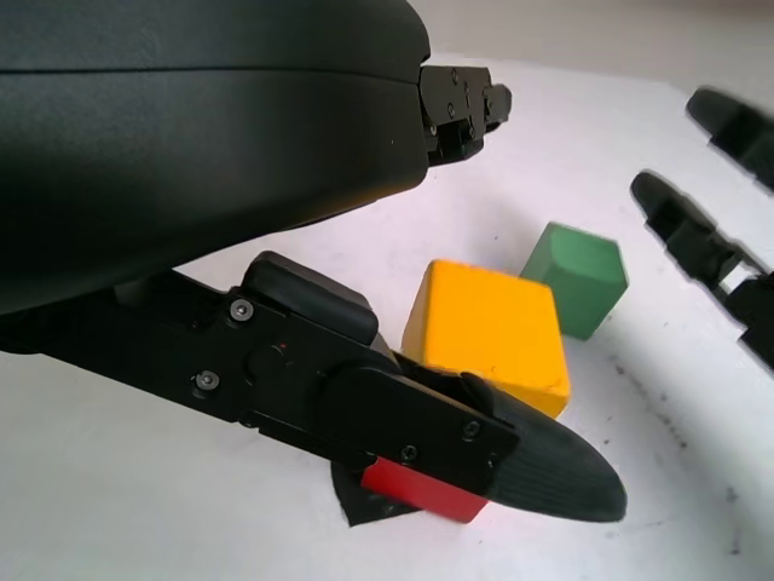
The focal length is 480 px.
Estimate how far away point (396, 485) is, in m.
0.193
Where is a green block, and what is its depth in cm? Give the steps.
Pixel: (579, 275)
Edges: (533, 250), (615, 305)
Apparent size = sqrt((615 - 533)^2 + (305 - 250)^2) = 99 px
Actual size: about 5.9 cm
Depth = focal length * actual size / apparent size = 480 * 5.9 / 99 = 28.6 cm
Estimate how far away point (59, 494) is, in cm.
17.5
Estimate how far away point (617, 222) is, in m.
0.425
